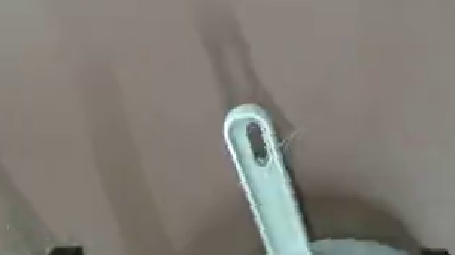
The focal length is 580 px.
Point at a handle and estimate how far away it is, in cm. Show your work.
Position in the image: (248, 128)
Endpoints: (245, 192), (289, 176)
Span in pixels = sqrt((289 - 245)^2 + (192 - 176)^2) = 47 px
Actual span ≈ 3.4 cm
Depth = focal length * actual span / span in pixels = 580 * 3.4 / 47 = 42.0 cm
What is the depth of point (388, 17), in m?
0.432
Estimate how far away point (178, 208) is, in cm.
46.9
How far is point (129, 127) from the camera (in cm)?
46.3
